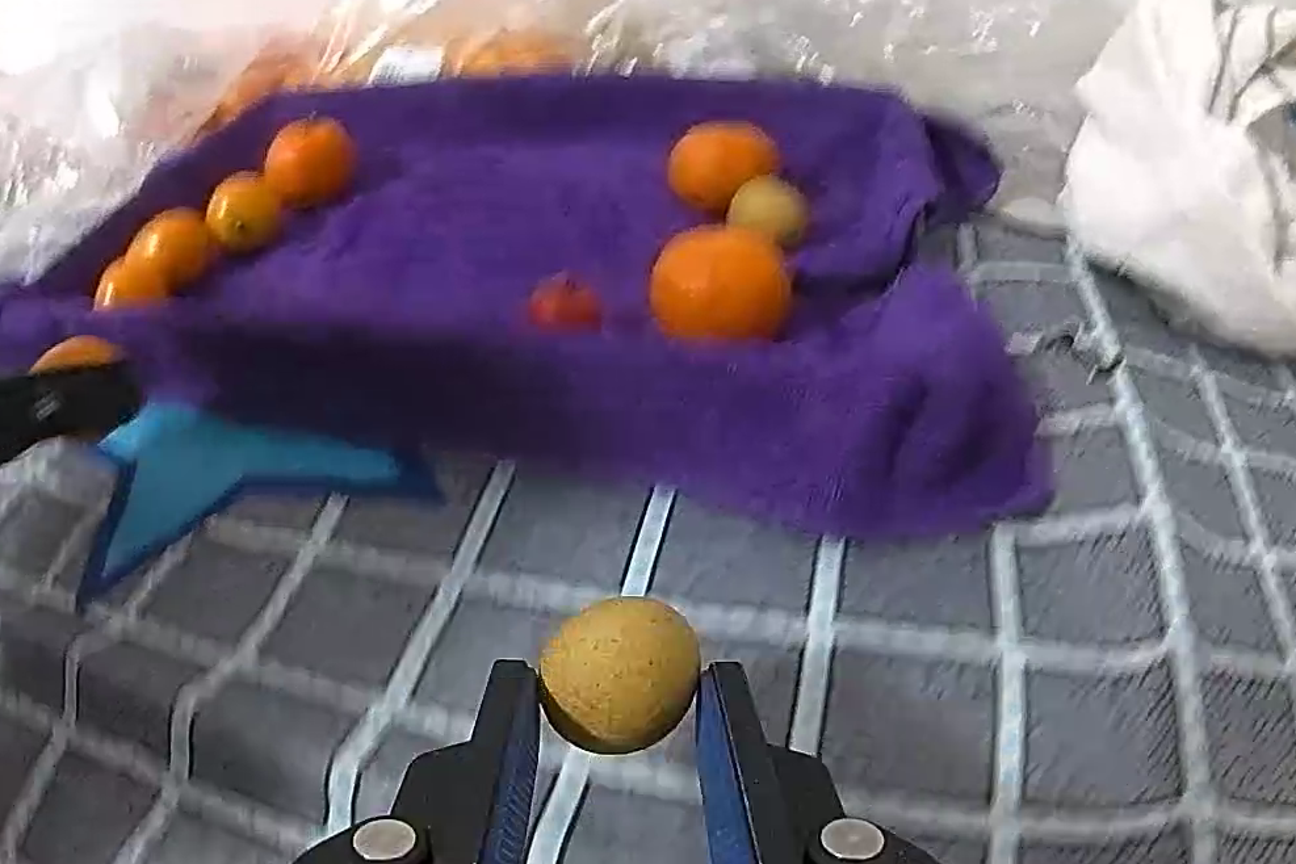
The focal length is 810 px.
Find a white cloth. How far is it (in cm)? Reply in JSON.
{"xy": [1195, 188], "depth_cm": 20.5}
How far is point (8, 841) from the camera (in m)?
0.138
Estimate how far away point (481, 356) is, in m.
0.198
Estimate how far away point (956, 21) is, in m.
0.348
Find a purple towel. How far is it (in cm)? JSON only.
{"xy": [378, 323], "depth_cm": 20.5}
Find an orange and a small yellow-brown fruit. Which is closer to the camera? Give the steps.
Orange: pixel (721, 282), depth ~ 21.7 cm
Small yellow-brown fruit: pixel (619, 667), depth ~ 11.1 cm
Depths: 11.1 < 21.7
Answer: small yellow-brown fruit
